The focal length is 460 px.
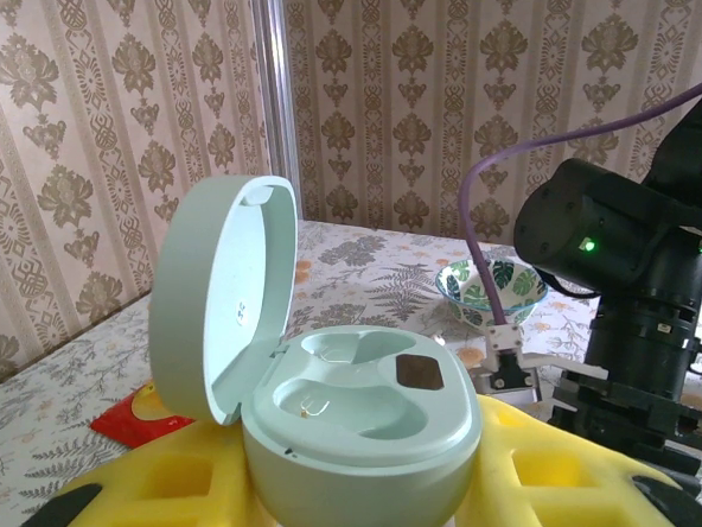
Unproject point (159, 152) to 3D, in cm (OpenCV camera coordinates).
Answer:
(-27.2, -15.8, 65.5)

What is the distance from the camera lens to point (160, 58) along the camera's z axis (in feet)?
2.074

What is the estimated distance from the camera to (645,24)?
23.41 inches

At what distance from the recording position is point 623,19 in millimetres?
602

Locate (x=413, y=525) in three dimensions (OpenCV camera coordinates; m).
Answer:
(0.009, 0.040, 0.070)

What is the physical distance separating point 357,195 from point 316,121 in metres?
0.157

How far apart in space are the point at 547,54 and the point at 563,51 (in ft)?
0.072

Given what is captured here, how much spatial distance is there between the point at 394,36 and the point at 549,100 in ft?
0.863

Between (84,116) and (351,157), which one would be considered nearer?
(84,116)

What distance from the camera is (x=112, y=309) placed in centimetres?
61.8

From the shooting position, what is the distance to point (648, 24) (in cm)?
59.3

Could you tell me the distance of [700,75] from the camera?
1.941ft

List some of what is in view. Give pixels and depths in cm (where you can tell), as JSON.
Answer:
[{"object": "mint-green charging case", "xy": [363, 419], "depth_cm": 7.8}, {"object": "case lid", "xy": [222, 294]}]

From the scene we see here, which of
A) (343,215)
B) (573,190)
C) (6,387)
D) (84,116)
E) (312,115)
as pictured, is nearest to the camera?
(573,190)

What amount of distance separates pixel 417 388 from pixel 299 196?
87.8 cm

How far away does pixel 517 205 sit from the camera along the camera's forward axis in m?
0.763

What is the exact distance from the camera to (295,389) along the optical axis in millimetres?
84

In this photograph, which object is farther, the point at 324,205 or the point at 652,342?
the point at 324,205
